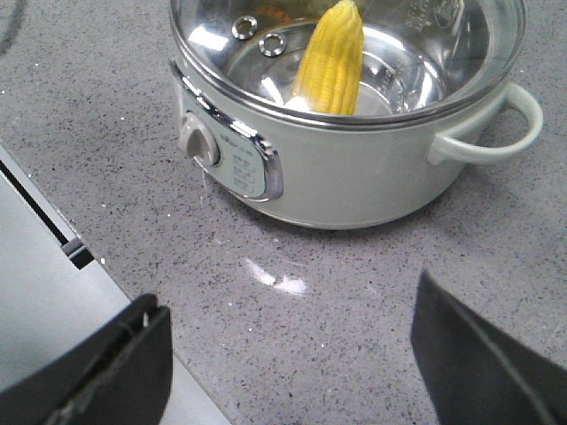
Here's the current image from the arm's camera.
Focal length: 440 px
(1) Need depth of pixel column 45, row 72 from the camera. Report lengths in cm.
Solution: about 45 centimetres
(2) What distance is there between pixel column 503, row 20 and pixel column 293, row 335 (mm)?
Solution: about 255 millimetres
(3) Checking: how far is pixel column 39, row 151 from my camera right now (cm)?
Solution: about 40 centimetres
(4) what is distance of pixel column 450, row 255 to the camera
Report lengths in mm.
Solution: about 346 millimetres
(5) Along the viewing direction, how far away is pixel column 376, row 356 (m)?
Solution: about 0.30 metres
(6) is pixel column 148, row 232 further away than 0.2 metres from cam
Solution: yes
